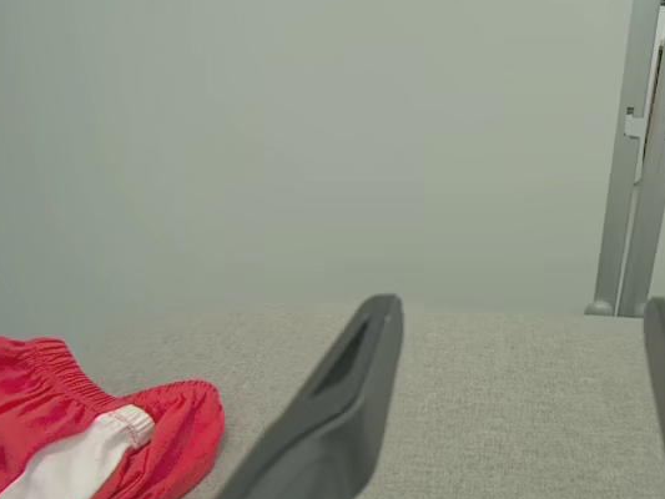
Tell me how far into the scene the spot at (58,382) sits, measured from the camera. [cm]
~35.9 cm
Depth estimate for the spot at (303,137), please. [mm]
~816 mm
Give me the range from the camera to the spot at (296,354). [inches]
~17.7 in
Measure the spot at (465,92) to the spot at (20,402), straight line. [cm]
~57.6 cm
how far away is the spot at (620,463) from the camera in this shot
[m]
~0.299 m
